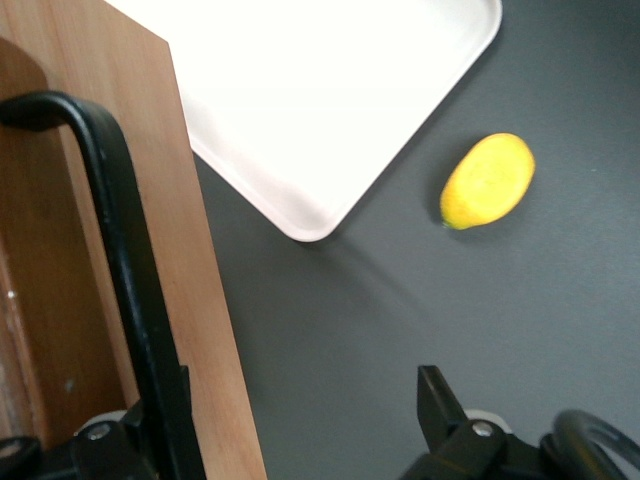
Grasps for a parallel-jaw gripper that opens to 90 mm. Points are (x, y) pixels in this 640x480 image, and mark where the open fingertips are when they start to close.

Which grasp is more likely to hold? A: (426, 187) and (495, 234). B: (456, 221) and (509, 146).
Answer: A

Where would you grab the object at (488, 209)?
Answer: [[445, 160], [520, 210]]

